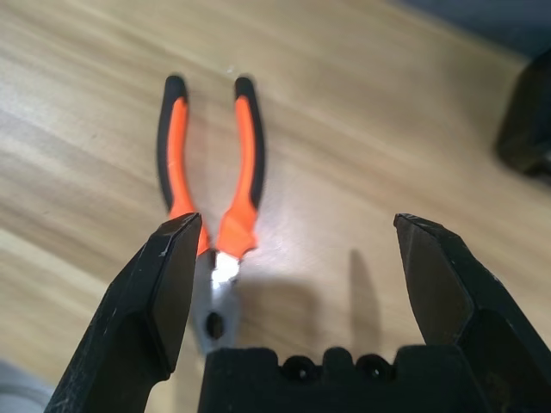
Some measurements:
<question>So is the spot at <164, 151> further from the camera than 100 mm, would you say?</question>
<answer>yes</answer>
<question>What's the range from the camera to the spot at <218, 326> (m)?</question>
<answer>0.161 m</answer>
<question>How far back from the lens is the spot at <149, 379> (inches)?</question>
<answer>3.2 in</answer>
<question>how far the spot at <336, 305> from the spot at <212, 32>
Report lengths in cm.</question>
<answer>17.7 cm</answer>
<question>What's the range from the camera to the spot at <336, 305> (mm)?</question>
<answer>176 mm</answer>
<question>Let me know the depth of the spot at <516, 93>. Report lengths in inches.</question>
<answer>8.0 in</answer>
